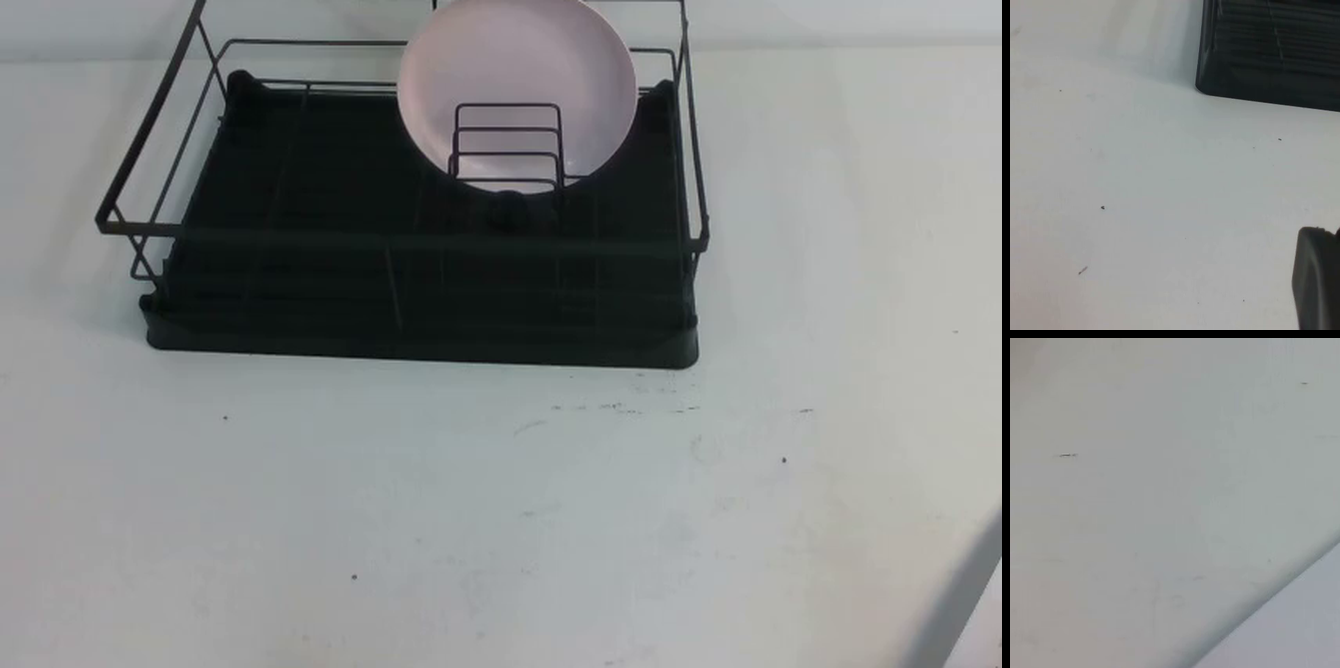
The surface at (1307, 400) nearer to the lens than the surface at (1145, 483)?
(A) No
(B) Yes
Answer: A
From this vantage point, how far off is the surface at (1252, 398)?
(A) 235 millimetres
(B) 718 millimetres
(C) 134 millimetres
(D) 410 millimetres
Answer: D
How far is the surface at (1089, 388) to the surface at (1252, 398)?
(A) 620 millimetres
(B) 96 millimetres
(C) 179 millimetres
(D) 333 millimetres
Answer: B
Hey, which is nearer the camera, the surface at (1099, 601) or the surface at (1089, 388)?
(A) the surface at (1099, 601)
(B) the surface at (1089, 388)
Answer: A
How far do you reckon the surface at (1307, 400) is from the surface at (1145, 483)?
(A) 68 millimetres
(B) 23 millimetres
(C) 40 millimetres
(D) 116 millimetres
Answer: D
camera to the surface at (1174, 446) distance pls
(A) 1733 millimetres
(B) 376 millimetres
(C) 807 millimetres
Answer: B
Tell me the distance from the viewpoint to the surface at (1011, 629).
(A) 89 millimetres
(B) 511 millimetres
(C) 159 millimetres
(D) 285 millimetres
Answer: D
